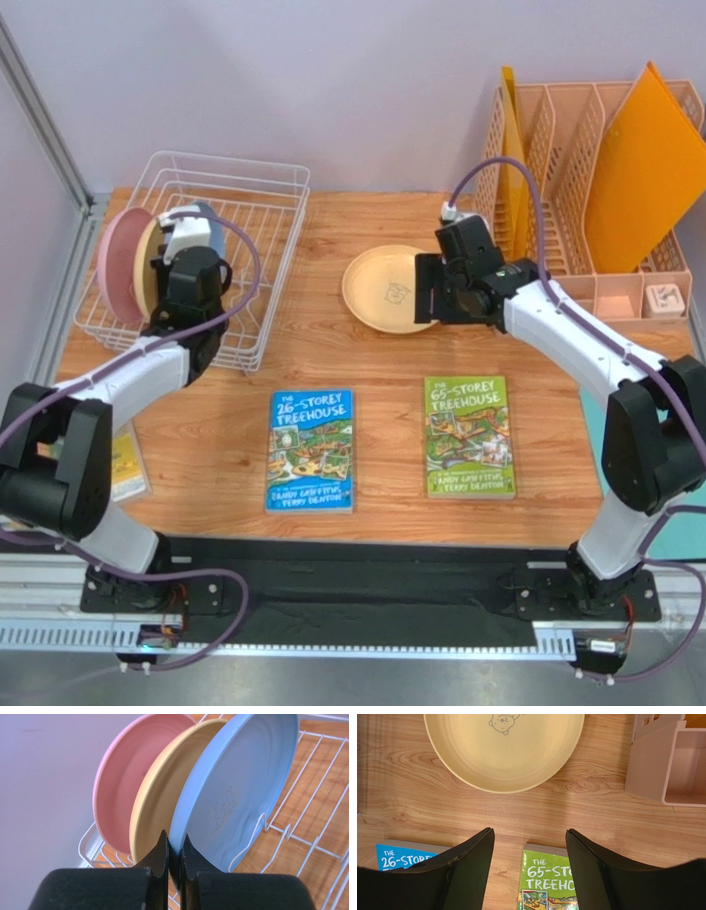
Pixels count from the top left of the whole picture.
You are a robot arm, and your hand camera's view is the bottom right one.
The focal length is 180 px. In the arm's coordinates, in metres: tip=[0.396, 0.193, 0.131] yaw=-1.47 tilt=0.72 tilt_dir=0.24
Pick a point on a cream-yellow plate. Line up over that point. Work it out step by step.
Cream-yellow plate: pixel (504, 751)
Going straight down, the gripper lands at: (539, 809)
Gap right in the image ≈ -0.050 m
Gap up in the image ≈ 0.085 m
Image right, in the arm's axes = (cos(yaw), sin(yaw)) = (cos(-1.47), sin(-1.47)) = (0.101, -0.995)
Image up, in the arm's axes = (-sin(yaw), cos(yaw)) = (0.995, 0.101)
Move = gap right × image right + gap up × image up = -0.050 × (0.101, -0.995) + 0.085 × (0.995, 0.101) = (0.080, 0.058) m
Target = tip + move = (0.396, 0.193) + (0.080, 0.058) = (0.476, 0.251) m
Length of the move = √(0.080² + 0.058²) = 0.099 m
Lined up to begin with (within 0.02 m)? 0.099 ≥ 0.02, so no
